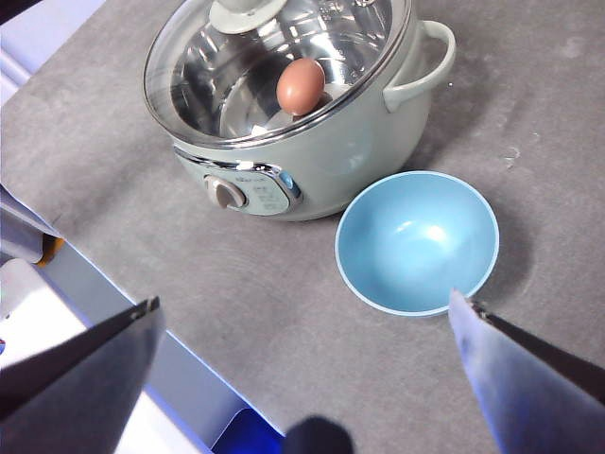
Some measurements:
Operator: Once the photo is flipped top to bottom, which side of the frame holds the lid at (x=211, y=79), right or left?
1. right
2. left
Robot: 2.
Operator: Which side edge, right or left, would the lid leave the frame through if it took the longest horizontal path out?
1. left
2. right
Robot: 2.
